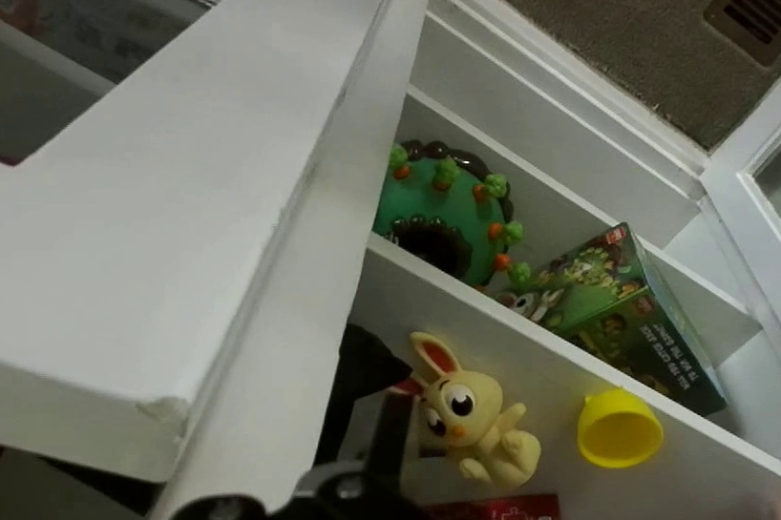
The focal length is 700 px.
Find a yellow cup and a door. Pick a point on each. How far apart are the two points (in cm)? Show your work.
Yellow cup: pixel (622, 428), depth ≈ 50.2 cm
Door: pixel (98, 222), depth ≈ 17.0 cm
Difference in the image plane ≈ 22.0 cm
Depth difference = 50.2 − 17.0 = 33.2 cm
Straight-line distance = √(difference in the image plane² + depth difference²) = √(22.0² + 33.2²) = 39.8 cm
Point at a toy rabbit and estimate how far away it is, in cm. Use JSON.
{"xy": [475, 420], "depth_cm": 47.2}
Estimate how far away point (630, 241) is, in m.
0.72
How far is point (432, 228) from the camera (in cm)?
67.7
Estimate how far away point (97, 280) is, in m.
0.16
